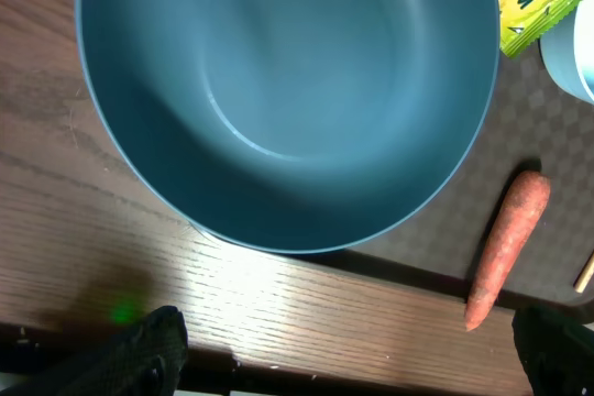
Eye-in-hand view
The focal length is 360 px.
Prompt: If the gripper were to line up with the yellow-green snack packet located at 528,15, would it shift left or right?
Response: Right.

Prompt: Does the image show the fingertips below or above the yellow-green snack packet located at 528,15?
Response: Below.

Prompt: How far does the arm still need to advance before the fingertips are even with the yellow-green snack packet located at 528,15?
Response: 15.7 centimetres.

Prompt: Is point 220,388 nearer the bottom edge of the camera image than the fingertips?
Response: Yes.

